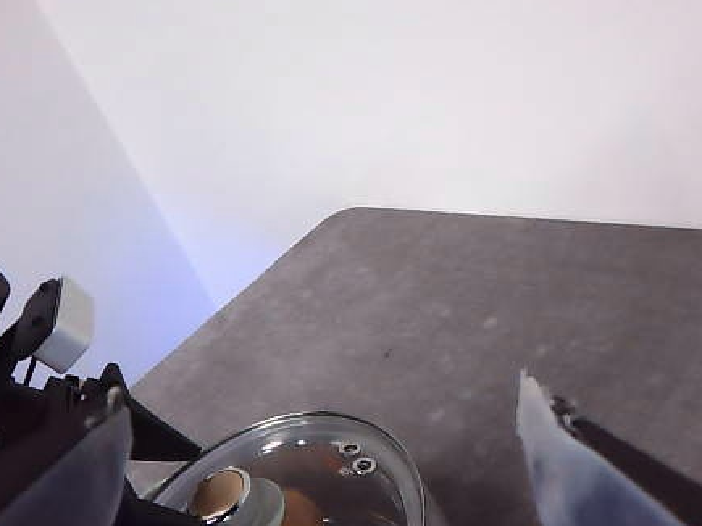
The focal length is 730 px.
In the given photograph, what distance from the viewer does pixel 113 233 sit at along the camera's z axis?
5.251ft

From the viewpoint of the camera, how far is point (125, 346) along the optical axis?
165.7 centimetres

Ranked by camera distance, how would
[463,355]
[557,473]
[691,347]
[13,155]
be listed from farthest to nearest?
[13,155] > [463,355] > [691,347] > [557,473]

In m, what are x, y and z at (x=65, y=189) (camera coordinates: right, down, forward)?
(-0.602, -0.155, 1.522)

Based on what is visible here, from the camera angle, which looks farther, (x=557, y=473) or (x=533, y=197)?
(x=533, y=197)

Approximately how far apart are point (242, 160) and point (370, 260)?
1.384 feet

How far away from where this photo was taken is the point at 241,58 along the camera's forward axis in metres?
1.152

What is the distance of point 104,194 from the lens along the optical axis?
157.4 cm

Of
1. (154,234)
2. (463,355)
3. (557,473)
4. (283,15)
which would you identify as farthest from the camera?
(154,234)

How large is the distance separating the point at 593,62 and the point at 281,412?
50.1cm

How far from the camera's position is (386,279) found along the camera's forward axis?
37.31 inches

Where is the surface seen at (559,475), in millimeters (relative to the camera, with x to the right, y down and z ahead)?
(32, 33, 114)

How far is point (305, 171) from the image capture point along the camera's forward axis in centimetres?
120.8

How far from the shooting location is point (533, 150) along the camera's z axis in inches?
34.94

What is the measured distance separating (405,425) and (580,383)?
0.169 meters

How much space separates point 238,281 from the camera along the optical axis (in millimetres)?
1609

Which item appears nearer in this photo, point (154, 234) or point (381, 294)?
point (381, 294)

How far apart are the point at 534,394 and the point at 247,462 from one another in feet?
1.519

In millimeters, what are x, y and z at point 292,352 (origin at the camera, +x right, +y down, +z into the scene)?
(-71, 110, 890)

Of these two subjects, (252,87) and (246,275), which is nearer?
(252,87)

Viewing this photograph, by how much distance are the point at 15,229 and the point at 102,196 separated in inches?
7.58

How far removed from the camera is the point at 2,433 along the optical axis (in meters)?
0.358

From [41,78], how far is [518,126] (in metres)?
1.030
